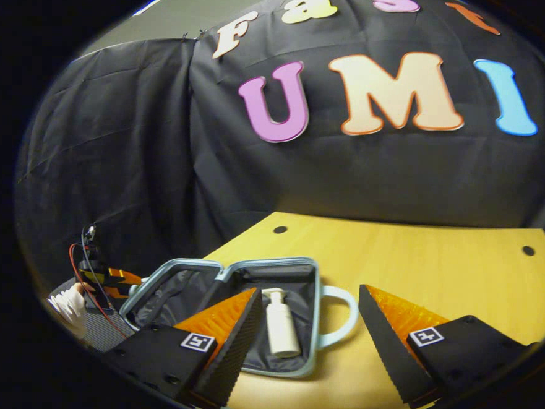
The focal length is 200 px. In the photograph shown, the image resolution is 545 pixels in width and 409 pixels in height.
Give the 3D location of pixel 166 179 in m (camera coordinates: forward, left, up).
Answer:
(0.900, 0.552, 0.143)

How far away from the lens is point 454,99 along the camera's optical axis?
29.0 centimetres

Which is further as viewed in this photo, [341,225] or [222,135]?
[222,135]

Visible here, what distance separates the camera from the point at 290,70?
1.696 ft

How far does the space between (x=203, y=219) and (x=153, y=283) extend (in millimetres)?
655

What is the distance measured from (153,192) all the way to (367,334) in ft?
3.379

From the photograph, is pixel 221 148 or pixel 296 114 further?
pixel 221 148

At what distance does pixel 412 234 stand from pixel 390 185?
0.646 feet

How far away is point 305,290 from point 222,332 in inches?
14.22

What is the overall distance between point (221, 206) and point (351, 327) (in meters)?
0.905

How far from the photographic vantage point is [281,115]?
0.629 meters

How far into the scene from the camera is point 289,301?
1.268 feet

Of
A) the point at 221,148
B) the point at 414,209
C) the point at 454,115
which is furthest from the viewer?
the point at 221,148

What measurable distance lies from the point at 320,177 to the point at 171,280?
24.08 inches

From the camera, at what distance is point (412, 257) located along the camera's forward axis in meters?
0.407

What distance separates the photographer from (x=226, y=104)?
2.508 feet

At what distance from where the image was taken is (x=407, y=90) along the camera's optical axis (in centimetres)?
37.2

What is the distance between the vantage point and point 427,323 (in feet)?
0.204

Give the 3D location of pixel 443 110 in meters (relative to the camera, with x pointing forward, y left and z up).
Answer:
(0.327, -0.452, 0.306)

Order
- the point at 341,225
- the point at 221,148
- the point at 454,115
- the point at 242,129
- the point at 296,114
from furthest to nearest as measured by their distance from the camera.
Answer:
the point at 221,148
the point at 242,129
the point at 341,225
the point at 296,114
the point at 454,115

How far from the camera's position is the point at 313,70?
50.8 centimetres

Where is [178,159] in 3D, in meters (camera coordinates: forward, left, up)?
(0.930, 0.503, 0.257)

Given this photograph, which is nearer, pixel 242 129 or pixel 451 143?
pixel 451 143
